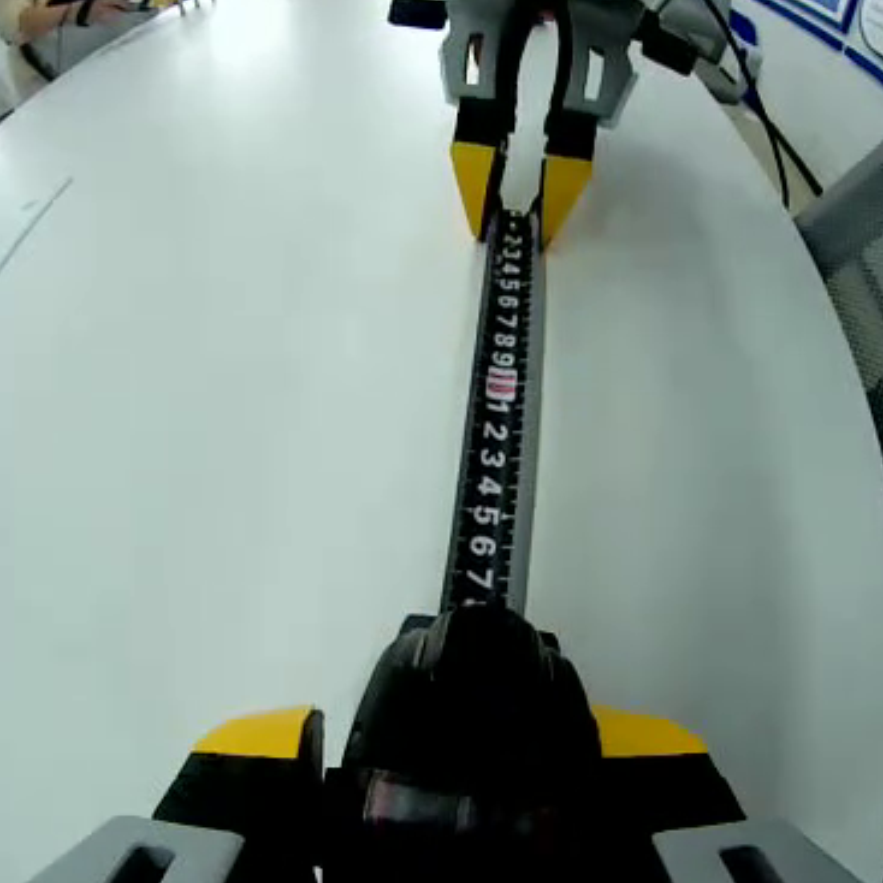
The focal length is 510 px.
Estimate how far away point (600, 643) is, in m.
0.161
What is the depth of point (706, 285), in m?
0.229
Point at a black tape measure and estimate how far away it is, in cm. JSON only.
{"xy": [494, 494], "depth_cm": 17.7}
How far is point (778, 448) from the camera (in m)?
0.192
